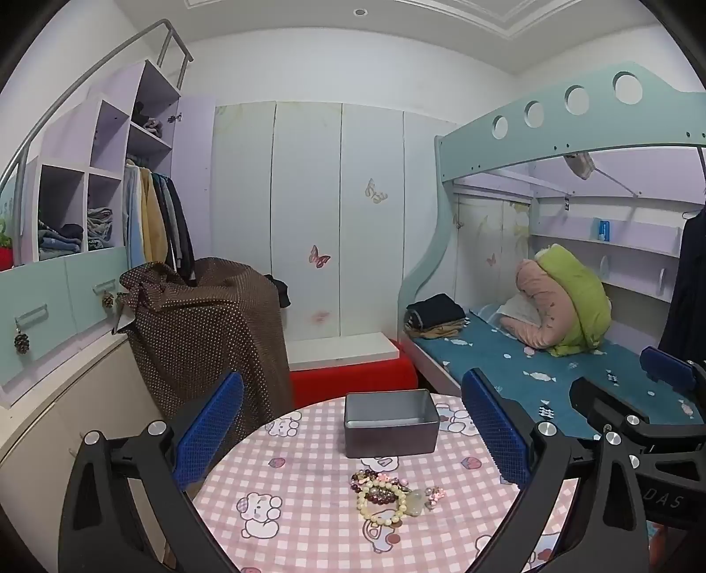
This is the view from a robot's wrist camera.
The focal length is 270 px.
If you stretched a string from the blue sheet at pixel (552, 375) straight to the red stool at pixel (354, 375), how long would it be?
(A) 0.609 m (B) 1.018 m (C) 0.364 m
B
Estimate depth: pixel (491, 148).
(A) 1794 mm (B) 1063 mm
B
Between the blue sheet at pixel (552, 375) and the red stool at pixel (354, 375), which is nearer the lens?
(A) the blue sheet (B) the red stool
A
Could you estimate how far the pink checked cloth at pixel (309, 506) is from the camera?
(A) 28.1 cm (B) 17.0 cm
A
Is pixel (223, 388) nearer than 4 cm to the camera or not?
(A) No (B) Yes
A
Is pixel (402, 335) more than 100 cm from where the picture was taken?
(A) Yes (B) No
A
